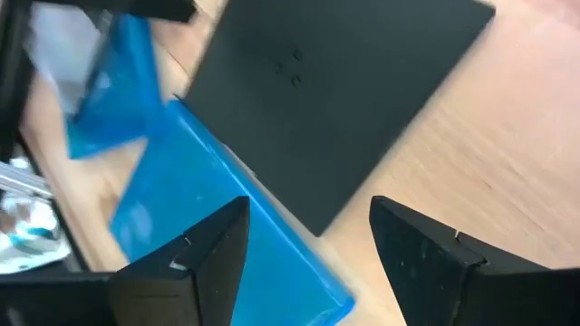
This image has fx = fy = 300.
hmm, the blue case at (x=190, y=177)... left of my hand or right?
Easy: left.
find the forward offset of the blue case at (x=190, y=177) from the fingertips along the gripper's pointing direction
It's 9.6 cm.
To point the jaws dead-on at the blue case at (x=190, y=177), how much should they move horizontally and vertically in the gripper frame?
You'd move 8.0 cm left and 2.7 cm down.
